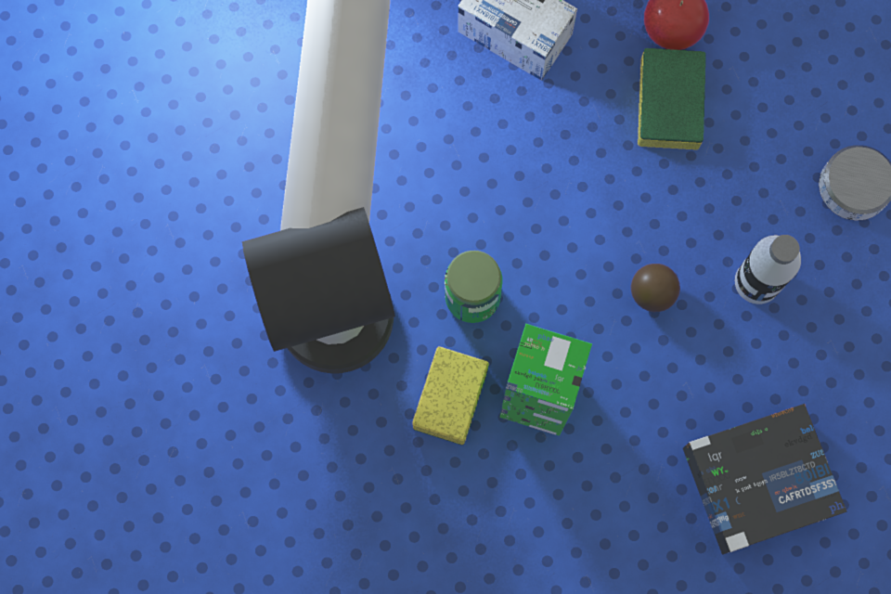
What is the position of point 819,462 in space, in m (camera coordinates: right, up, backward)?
(0.416, -0.184, -1.677)

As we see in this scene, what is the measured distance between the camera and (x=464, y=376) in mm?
1712

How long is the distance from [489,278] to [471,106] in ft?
0.860

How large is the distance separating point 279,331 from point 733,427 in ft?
2.006

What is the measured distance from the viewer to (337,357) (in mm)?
1722

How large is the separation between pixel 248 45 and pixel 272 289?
2.092 feet

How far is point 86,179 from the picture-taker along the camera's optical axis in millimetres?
1809

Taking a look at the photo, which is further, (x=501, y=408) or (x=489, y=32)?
(x=489, y=32)

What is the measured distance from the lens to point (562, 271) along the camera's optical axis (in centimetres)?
178.1

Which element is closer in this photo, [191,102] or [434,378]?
[434,378]

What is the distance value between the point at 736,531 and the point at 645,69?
0.556 m

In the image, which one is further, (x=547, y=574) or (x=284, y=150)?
(x=284, y=150)

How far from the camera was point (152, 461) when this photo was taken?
1.731 metres

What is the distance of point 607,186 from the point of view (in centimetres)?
180.4

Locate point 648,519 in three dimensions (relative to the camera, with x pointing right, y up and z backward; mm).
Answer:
(231, -253, -1714)

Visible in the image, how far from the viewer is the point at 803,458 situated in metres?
1.678

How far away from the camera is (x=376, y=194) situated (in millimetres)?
1803
